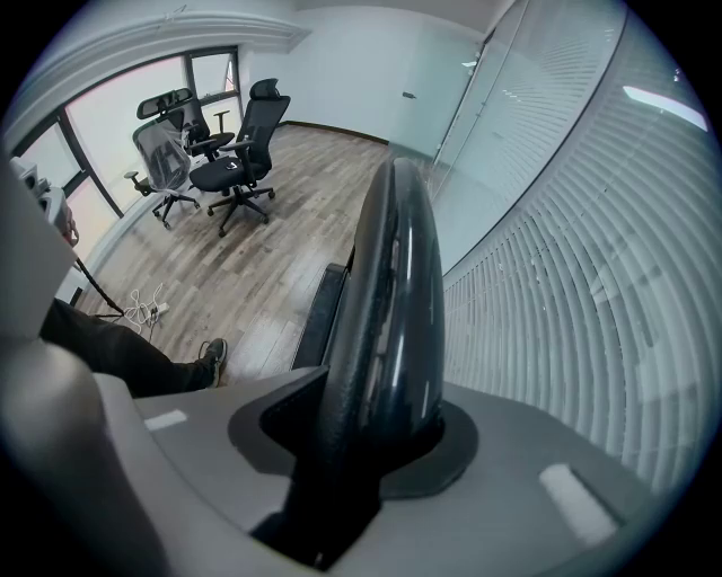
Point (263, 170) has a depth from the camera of 113.2 cm.
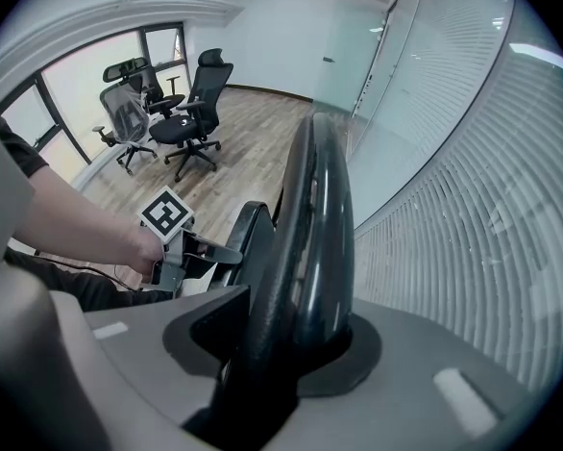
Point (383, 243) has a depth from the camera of 53.0 cm.
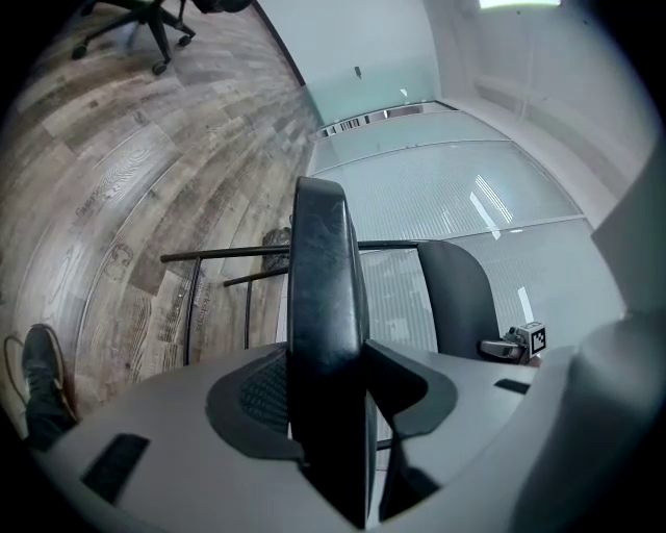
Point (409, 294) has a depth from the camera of 72.3 cm.
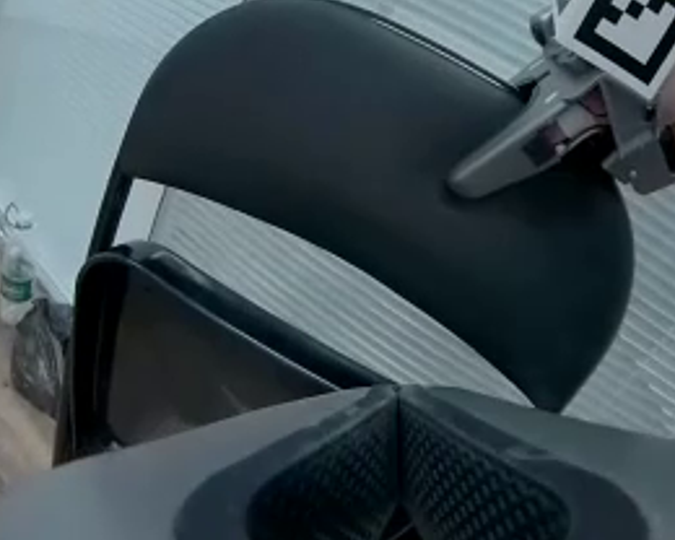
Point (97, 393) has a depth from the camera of 45.7 cm.
